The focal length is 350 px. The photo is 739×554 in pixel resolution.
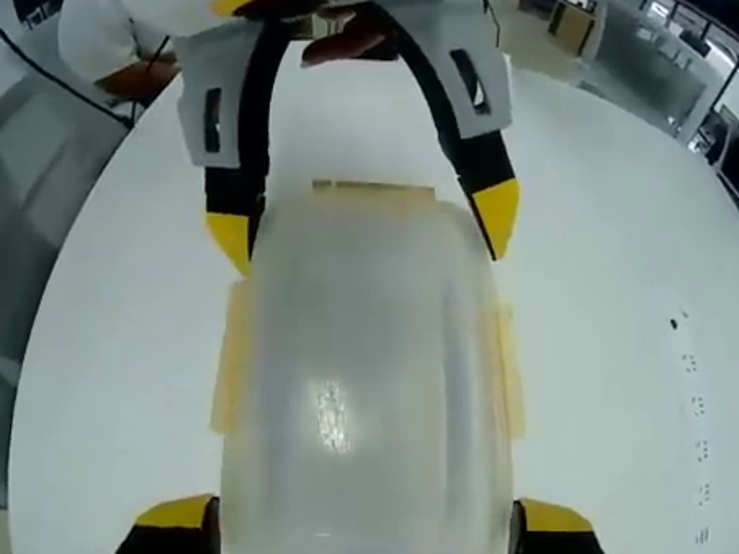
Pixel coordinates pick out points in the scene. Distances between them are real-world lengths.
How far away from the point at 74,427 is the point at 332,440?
0.188 metres

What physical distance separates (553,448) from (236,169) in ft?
0.764

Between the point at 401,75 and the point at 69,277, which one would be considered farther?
the point at 401,75

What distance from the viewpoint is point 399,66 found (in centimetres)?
42.4

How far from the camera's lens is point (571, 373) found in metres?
0.202

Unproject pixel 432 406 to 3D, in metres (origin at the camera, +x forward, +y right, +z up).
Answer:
(0.160, 0.032, -0.063)

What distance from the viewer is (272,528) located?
4.94 inches

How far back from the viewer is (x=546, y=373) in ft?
0.660

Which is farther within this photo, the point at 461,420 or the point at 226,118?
the point at 461,420

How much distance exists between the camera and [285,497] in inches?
5.28

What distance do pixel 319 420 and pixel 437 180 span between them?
8.57 inches

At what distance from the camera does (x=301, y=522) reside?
128 mm

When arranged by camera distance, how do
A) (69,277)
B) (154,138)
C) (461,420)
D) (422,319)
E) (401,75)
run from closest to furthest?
(461,420), (422,319), (69,277), (154,138), (401,75)

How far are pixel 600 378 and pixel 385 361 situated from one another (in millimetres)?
166

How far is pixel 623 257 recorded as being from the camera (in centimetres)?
26.8

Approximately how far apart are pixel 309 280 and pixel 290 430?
8.1 centimetres

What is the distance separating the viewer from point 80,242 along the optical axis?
0.237 meters

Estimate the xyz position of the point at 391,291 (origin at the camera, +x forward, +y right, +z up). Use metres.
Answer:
(0.190, 0.012, -0.008)

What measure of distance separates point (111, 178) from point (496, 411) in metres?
0.404

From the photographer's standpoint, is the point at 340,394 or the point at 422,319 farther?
the point at 422,319

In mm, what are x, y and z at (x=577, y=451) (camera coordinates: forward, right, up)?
(173, 139, -108)

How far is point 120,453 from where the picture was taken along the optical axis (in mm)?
152

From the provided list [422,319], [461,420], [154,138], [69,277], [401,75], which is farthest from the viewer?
[401,75]
